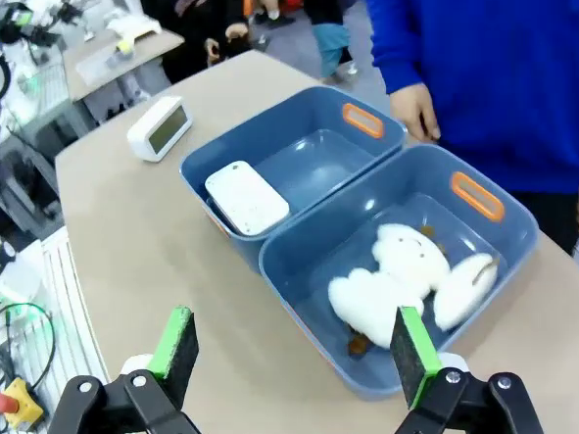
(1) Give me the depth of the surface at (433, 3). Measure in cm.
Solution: 44 cm
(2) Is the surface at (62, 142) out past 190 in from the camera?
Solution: no
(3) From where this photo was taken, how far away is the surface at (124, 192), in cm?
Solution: 60 cm
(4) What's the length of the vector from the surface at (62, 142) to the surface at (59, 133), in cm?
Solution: 7 cm
